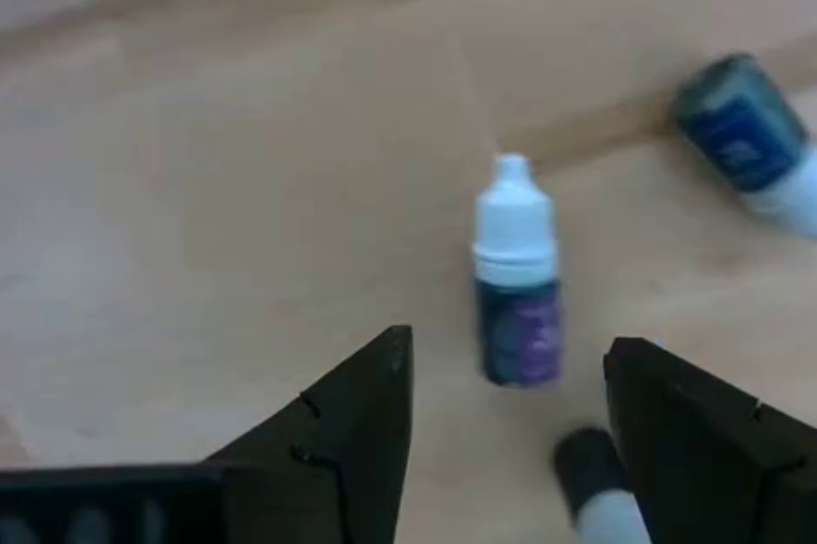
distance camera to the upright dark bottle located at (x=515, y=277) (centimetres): 11.5
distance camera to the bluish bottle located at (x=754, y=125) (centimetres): 10.8
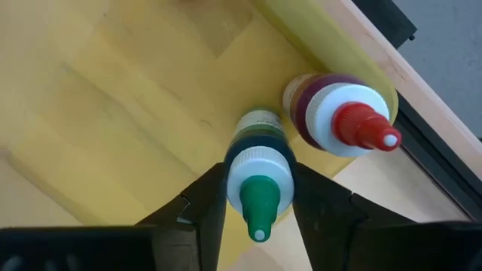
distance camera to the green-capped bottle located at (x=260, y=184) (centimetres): 8.9
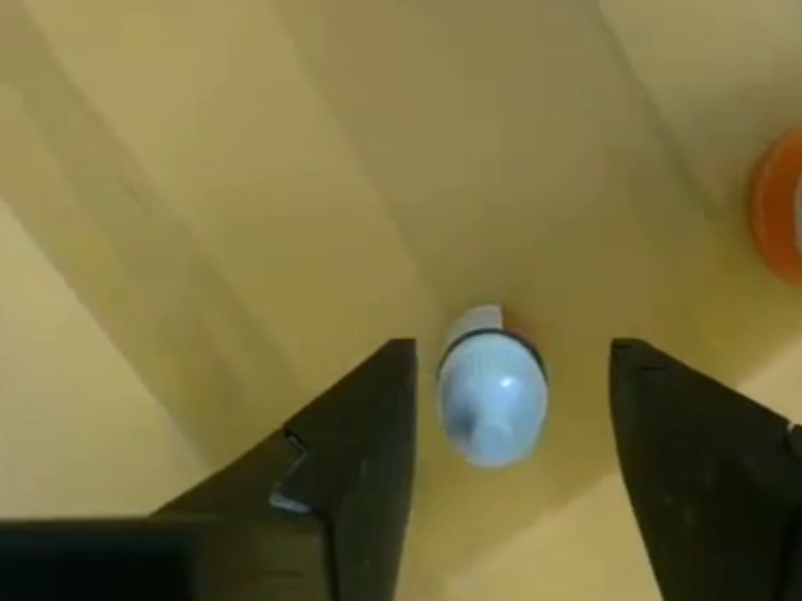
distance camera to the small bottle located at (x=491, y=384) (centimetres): 10.0
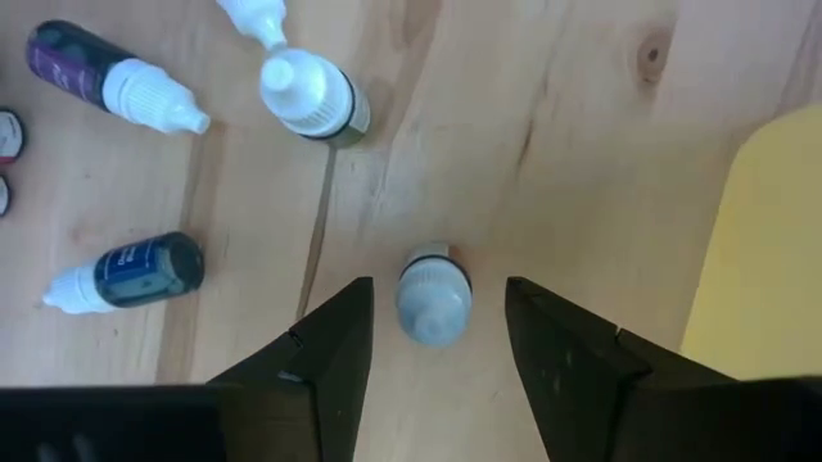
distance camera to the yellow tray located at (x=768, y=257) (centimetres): 11.7
